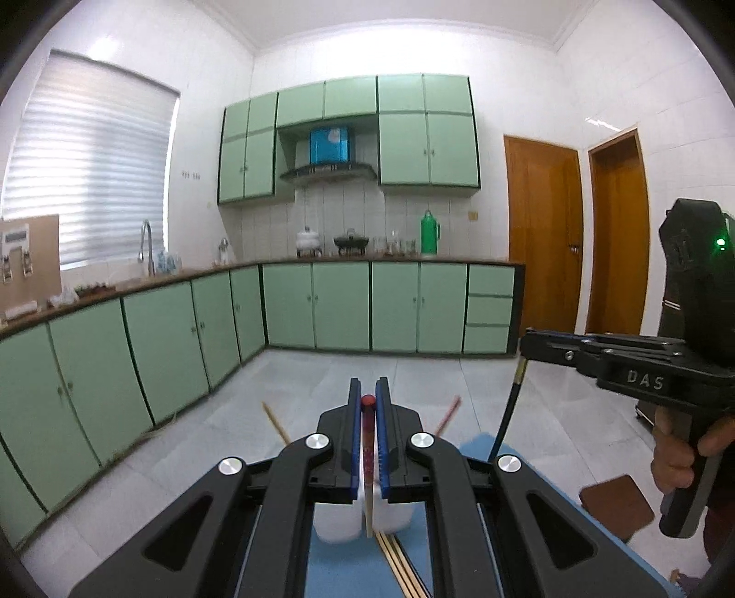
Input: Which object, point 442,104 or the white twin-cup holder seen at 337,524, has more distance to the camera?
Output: point 442,104
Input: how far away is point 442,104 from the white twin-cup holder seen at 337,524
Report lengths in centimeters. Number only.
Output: 250
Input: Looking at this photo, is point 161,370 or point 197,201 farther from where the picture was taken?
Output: point 197,201
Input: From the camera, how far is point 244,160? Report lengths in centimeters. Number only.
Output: 212
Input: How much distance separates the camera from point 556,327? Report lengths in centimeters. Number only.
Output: 246
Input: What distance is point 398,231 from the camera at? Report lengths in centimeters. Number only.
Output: 250
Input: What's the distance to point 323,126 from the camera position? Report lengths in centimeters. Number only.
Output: 207
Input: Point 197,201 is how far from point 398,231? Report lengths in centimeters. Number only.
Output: 185
